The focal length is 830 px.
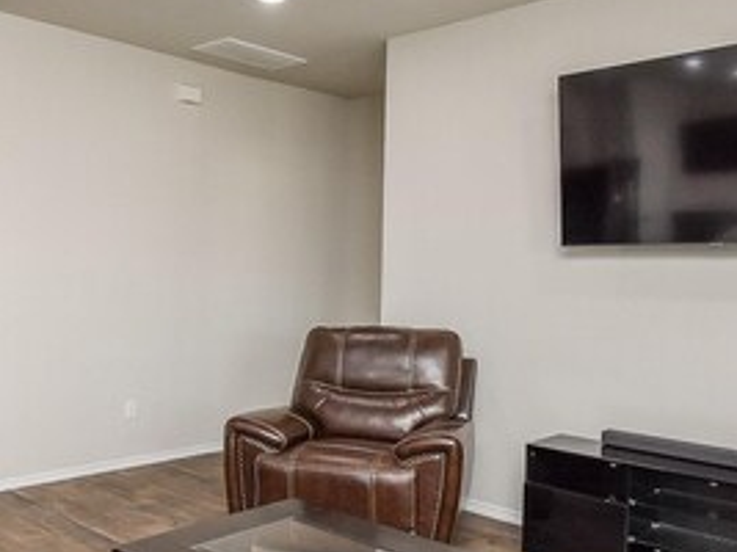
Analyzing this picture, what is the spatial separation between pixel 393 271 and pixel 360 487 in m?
1.69

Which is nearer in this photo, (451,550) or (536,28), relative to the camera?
(451,550)

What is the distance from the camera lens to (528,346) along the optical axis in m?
4.17

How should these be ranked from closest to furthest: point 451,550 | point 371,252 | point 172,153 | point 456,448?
point 451,550, point 456,448, point 172,153, point 371,252

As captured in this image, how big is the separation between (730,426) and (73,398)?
347cm

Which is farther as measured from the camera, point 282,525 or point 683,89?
point 683,89

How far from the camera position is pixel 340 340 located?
4258mm

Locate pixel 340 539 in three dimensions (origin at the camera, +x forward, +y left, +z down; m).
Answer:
(2.49, 0.08, 0.80)

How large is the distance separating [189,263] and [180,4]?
68.4 inches

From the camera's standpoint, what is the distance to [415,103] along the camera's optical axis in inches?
185

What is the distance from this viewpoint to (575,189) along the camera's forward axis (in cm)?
381

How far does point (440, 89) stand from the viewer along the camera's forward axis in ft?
15.0

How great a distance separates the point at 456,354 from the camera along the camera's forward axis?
404 centimetres

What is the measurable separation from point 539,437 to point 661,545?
0.84 m

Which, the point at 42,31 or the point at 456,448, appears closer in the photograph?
the point at 456,448

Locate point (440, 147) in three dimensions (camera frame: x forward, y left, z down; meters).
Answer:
(4.56, -0.39, -0.70)

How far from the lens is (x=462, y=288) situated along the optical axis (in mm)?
4453

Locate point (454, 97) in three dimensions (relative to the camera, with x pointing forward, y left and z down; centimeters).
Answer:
(450, -46, -96)

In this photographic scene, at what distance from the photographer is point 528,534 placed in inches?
142

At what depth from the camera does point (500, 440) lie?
167 inches

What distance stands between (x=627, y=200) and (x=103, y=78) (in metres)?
3.08

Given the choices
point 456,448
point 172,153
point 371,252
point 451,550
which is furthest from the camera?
point 371,252

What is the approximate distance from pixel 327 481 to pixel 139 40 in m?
2.95
